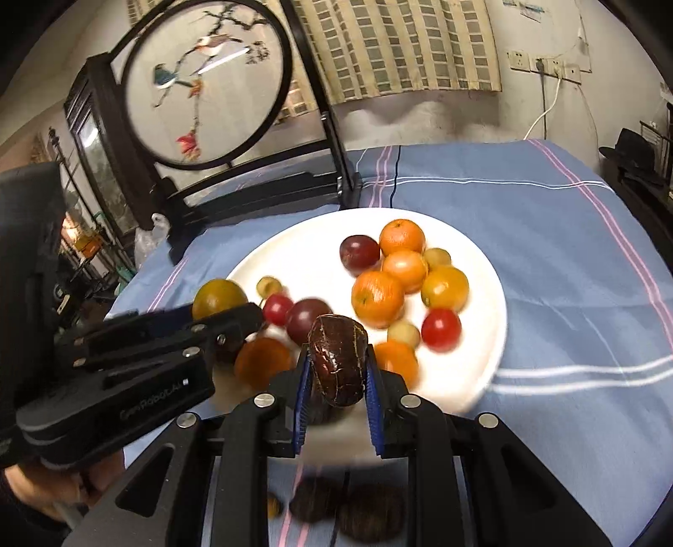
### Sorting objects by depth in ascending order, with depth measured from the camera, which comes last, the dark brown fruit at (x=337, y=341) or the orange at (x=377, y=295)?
the orange

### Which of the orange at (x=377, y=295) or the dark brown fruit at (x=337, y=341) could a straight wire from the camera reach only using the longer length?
the orange

